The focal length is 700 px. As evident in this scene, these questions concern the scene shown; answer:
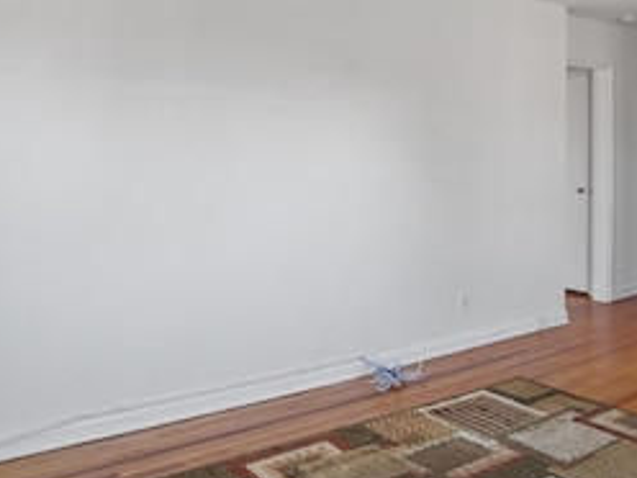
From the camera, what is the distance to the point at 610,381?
387 cm

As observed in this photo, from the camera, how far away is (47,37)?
3244 millimetres

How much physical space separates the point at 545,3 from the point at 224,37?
8.46 ft

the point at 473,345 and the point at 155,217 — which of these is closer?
the point at 155,217

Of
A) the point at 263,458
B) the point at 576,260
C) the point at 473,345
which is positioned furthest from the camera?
the point at 576,260

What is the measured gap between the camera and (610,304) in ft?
18.8

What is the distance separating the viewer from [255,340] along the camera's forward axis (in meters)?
3.88

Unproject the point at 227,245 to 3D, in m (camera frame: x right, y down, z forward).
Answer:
(-0.43, 0.02, 3.76)

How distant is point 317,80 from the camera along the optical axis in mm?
3923

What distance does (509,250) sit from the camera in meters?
4.89

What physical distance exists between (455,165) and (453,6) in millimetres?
1057

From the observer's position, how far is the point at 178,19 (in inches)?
138

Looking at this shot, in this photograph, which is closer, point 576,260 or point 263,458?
point 263,458

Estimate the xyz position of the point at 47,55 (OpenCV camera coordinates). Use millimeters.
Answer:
(-1136, -817, 3253)

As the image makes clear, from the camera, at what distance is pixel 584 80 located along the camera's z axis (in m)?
5.91

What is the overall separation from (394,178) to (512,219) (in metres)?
1.13

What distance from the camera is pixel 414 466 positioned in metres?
3.00

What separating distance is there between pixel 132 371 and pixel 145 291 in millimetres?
375

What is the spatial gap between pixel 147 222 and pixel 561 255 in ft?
10.2

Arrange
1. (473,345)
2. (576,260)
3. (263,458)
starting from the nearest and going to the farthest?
(263,458)
(473,345)
(576,260)

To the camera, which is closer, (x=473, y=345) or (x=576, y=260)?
(x=473, y=345)

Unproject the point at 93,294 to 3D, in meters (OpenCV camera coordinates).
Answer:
(-0.97, 0.23, 3.47)

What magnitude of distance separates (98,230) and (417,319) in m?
2.00
